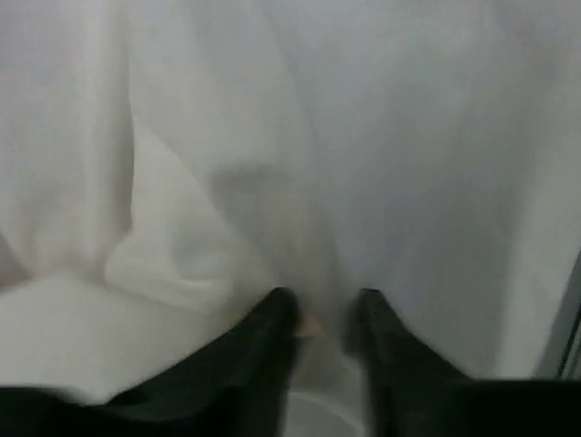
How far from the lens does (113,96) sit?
157mm

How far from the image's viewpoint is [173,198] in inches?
6.15

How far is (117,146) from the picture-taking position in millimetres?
160

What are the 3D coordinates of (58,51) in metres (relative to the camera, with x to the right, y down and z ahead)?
(-0.065, -0.047, 0.157)

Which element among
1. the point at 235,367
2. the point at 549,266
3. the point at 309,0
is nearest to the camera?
the point at 235,367

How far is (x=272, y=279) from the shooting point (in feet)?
0.515

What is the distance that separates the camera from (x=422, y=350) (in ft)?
0.310

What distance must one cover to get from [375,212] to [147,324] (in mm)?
76

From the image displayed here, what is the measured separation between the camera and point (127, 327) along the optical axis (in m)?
0.161

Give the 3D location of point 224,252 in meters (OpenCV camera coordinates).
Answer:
(-0.019, 0.010, 0.155)

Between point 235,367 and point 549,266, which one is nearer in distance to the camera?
point 235,367

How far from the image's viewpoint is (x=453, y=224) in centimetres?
16.1

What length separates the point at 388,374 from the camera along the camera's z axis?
8.3cm

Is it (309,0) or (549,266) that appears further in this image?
(549,266)

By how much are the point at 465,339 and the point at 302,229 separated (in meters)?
0.069

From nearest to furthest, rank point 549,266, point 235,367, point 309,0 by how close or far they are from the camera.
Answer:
point 235,367 → point 309,0 → point 549,266

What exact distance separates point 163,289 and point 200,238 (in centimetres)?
2.0

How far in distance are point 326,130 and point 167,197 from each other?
0.050 metres

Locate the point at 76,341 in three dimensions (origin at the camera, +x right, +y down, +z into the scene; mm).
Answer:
(-63, 37, 161)

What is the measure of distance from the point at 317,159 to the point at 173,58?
48 millimetres

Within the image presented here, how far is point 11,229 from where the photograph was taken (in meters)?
0.169

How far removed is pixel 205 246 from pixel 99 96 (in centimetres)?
5.2
